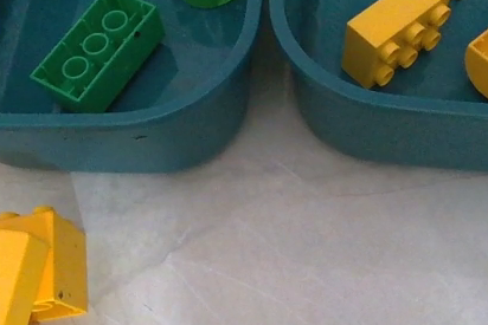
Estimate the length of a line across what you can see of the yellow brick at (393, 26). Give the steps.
Actual size ~ 3.3 cm
Edge pixels: (375, 2), (416, 56)
Size in pixels = sqrt((416 - 375)**2 + (56 - 2)**2) = 68 px
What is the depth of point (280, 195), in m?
0.22
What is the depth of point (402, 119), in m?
0.17
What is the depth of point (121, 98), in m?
0.24
